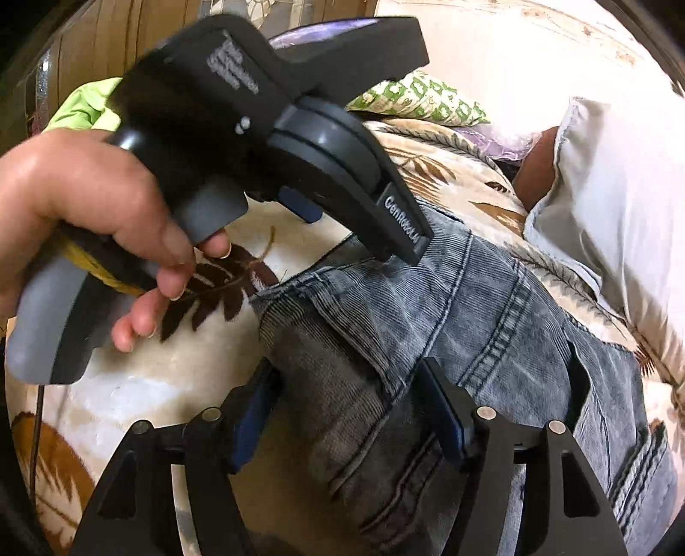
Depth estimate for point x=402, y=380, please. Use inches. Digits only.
4.0
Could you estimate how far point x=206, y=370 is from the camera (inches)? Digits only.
4.4
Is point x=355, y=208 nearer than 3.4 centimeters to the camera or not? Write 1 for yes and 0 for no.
0
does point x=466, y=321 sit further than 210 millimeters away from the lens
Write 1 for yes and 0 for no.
0
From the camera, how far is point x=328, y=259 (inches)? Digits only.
6.6
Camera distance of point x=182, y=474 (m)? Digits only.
0.077
